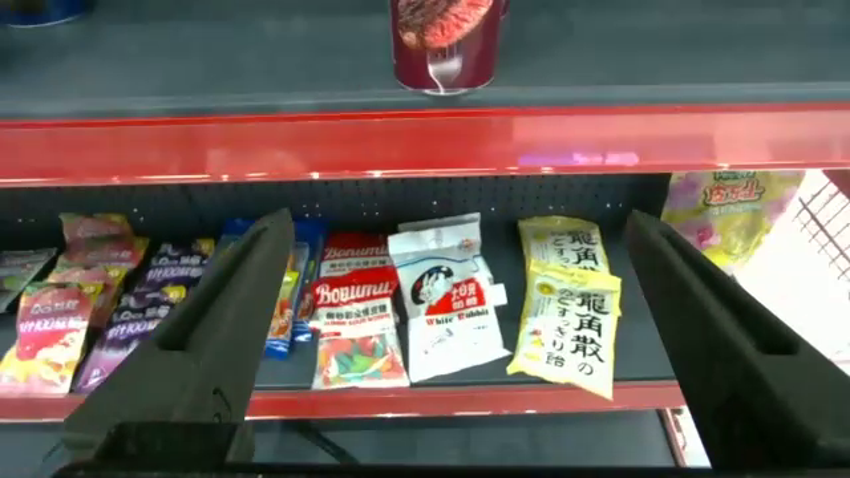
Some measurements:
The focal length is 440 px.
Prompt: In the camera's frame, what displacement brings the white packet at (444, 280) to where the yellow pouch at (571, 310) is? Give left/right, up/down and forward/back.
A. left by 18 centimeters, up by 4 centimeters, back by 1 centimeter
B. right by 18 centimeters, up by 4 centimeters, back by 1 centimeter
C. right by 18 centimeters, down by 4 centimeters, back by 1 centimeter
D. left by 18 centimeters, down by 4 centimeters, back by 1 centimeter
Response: C. right by 18 centimeters, down by 4 centimeters, back by 1 centimeter

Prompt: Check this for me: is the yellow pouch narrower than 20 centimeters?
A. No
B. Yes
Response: B. Yes

